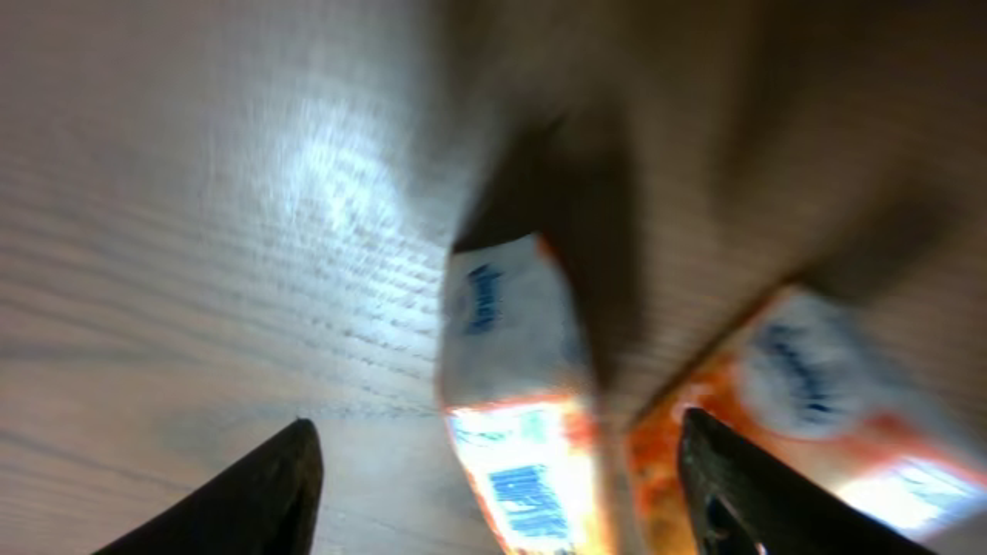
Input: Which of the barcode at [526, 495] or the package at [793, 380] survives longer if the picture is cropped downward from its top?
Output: The barcode.
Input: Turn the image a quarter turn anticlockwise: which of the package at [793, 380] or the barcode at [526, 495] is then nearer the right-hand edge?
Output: The barcode.
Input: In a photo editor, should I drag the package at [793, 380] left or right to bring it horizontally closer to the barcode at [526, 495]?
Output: Left.
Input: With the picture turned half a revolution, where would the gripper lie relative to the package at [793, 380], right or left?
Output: Right.
